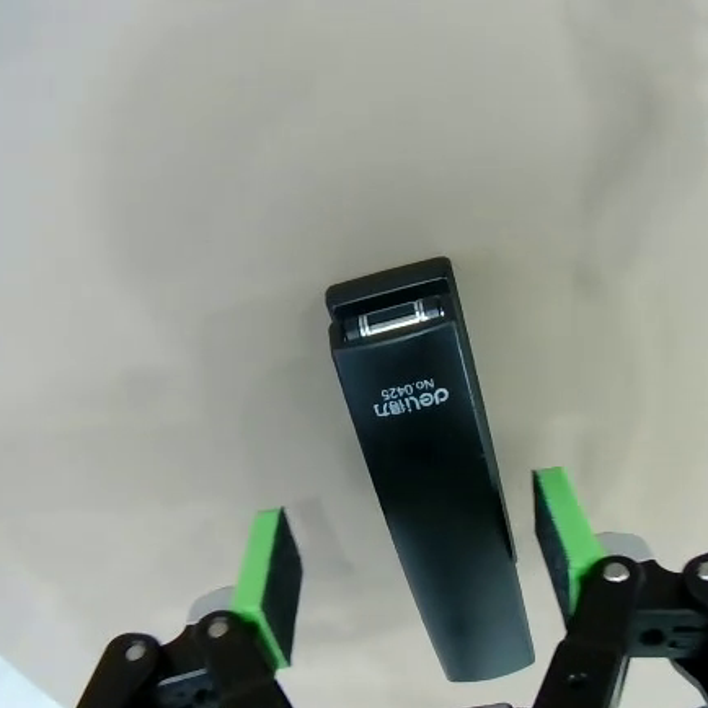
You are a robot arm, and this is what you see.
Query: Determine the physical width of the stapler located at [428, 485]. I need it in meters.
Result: 0.029 meters
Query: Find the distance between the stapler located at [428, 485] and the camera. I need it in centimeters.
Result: 13.8 centimeters
